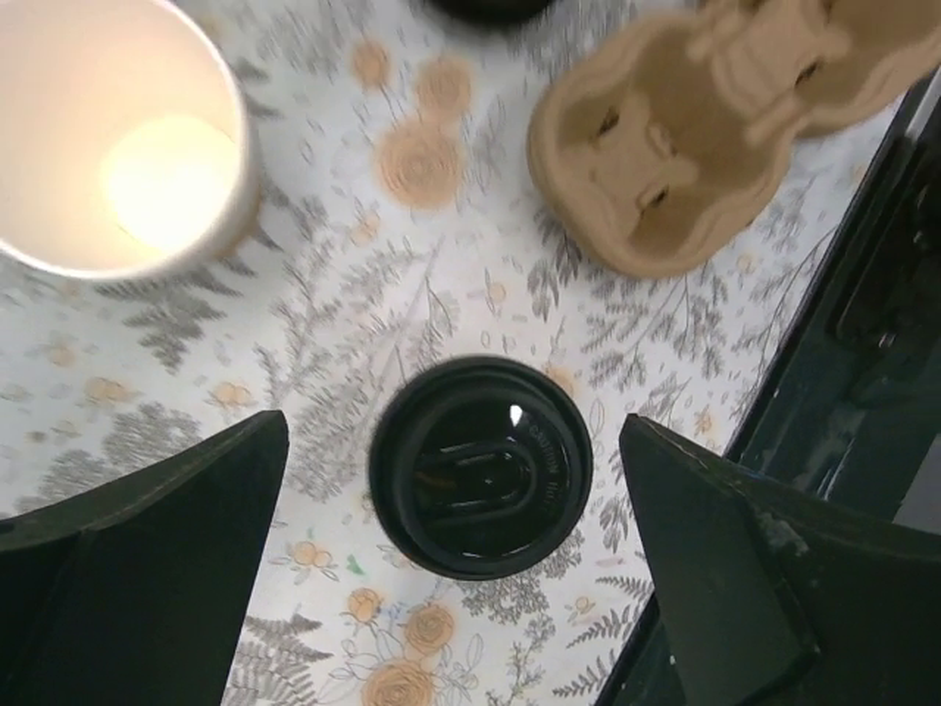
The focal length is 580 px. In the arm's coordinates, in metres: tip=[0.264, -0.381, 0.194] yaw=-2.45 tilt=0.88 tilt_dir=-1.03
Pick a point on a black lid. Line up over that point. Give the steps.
Black lid: pixel (481, 447)
Where the gripper would land: (426, 406)
Offset right in the image: about 0.020 m
Offset up in the image: about -0.015 m
Image right, in the arm's axes = (cos(yaw), sin(yaw)) = (cos(-2.45), sin(-2.45)) = (-0.770, -0.638)
Image up, in the arm's axes = (-sin(yaw), cos(yaw)) = (0.638, -0.770)
Move = offset right * image right + offset up * image up = 0.020 * (-0.770, -0.638) + (-0.015) * (0.638, -0.770) = (-0.025, -0.001) m
Goal = tip + move = (0.264, -0.381) + (-0.025, -0.001) = (0.239, -0.382) m
Length of the move = sqrt((-0.025)^2 + (-0.001)^2) = 0.025 m
Lined up before the move (within 0.02 m)? 0.025 >= 0.02, so no
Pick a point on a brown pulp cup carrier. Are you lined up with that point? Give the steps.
Brown pulp cup carrier: pixel (662, 140)
Where the gripper would land: (426, 406)
Offset right in the image: about 0.129 m
Offset up in the image: about 0.128 m
Image right, in the arm's axes = (cos(yaw), sin(yaw)) = (cos(-2.45), sin(-2.45)) = (-0.770, -0.638)
Image up, in the arm's axes = (-sin(yaw), cos(yaw)) = (0.638, -0.770)
Move = offset right * image right + offset up * image up = 0.129 * (-0.770, -0.638) + 0.128 * (0.638, -0.770) = (-0.018, -0.181) m
Goal = tip + move = (0.264, -0.381) + (-0.018, -0.181) = (0.246, -0.562) m
Length of the move = sqrt((-0.018)^2 + (-0.181)^2) = 0.182 m
Lined up (within 0.02 m)? 0.182 >= 0.02, so no
